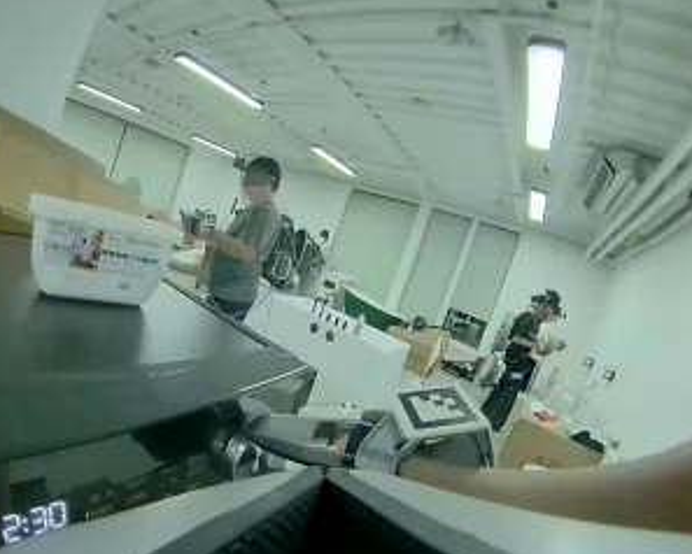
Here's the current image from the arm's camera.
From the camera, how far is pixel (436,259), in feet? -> 15.5 ft
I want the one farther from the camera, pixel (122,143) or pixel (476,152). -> pixel (122,143)
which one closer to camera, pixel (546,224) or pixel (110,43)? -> pixel (110,43)
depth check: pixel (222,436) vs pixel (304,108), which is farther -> pixel (304,108)
